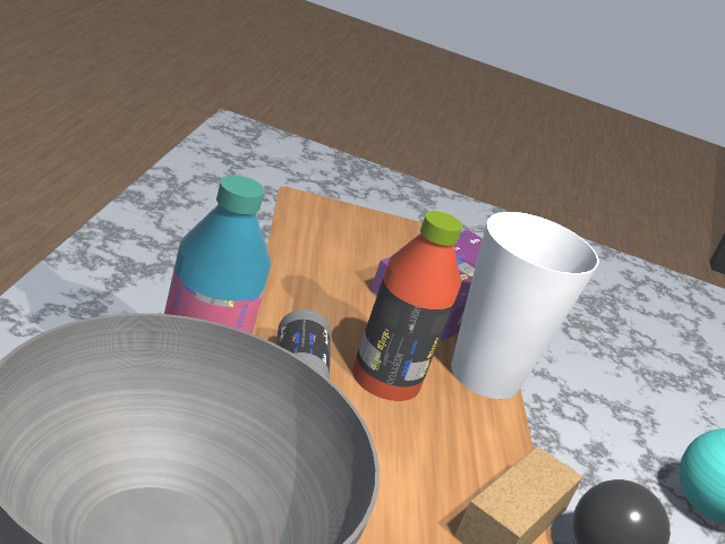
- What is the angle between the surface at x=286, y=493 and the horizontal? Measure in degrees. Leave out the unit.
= 39
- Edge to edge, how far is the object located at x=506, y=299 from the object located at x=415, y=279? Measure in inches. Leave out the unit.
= 1.0
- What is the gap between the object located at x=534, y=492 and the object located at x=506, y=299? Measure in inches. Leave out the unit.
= 3.7
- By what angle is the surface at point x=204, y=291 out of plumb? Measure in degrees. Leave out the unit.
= 1
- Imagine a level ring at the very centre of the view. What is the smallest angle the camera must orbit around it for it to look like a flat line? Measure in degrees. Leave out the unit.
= 28
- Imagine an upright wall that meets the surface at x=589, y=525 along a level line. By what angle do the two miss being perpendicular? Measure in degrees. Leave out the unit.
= 77
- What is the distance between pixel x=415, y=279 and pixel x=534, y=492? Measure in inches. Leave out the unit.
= 7.0
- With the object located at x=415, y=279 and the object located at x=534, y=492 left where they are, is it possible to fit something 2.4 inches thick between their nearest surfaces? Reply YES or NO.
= YES
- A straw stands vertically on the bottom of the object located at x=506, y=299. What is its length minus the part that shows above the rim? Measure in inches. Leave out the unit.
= 5.2
